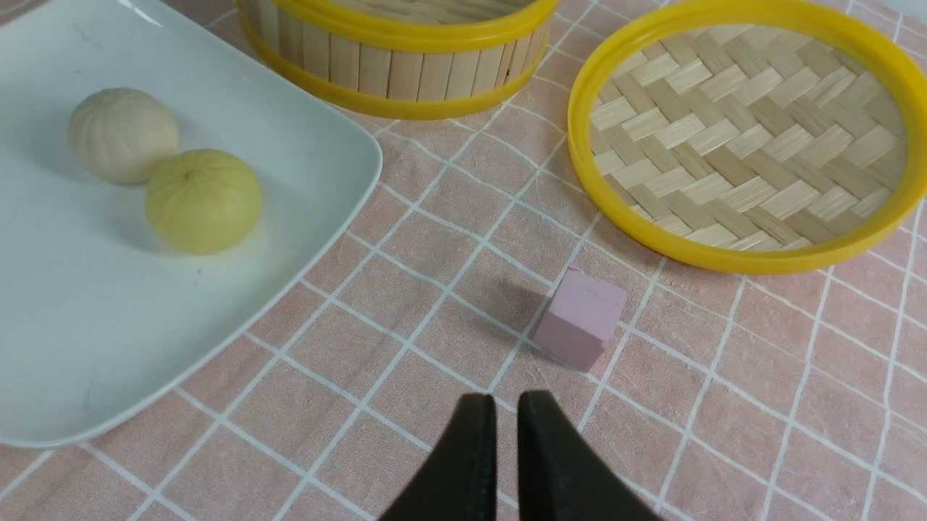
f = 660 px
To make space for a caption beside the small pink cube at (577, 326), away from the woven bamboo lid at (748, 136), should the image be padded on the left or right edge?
left
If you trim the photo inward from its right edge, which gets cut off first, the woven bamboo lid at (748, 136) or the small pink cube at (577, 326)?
the woven bamboo lid
